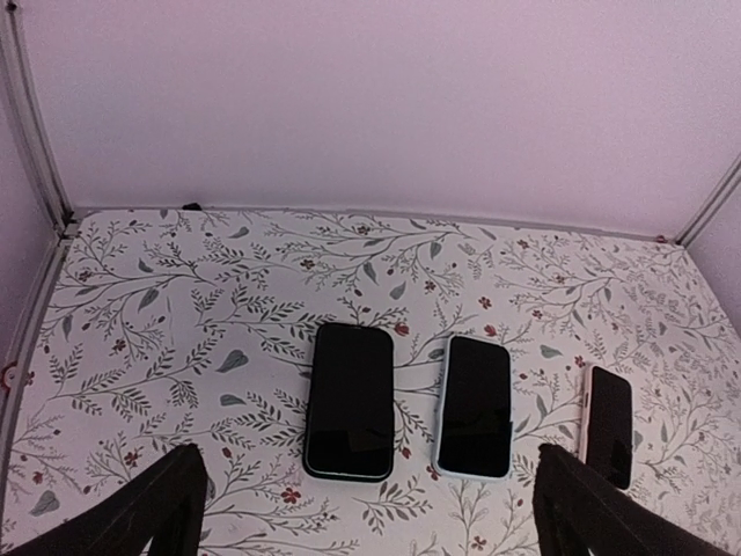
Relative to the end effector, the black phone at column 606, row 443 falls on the right.
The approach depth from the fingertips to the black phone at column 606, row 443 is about 6.8 inches.
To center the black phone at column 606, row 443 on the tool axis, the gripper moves 10.1 inches to the right and 8.9 inches down.
